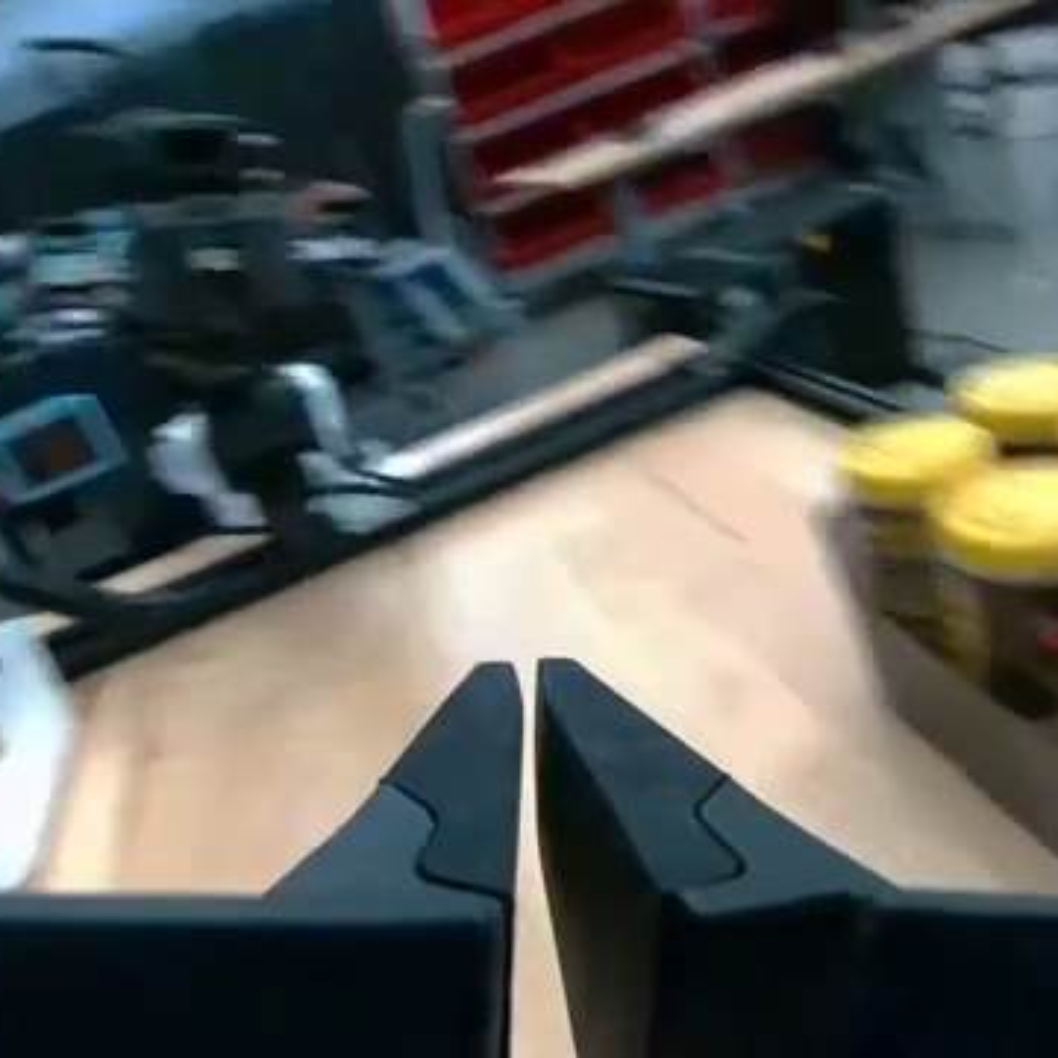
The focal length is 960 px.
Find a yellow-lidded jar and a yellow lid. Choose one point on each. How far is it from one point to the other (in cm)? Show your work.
Yellow-lidded jar: pixel (912, 454), depth ≈ 33.5 cm
Yellow lid: pixel (1035, 524), depth ≈ 27.5 cm
Offset in the image plane ≈ 2.6 cm
Depth offset = 33.5 - 27.5 = 6.0 cm
Total distance = √(offset in the image plane² + depth offset²) = √(2.6² + 6.0²) = 6.5 cm
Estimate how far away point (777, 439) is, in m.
0.642
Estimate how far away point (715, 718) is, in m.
0.425
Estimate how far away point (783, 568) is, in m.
0.507
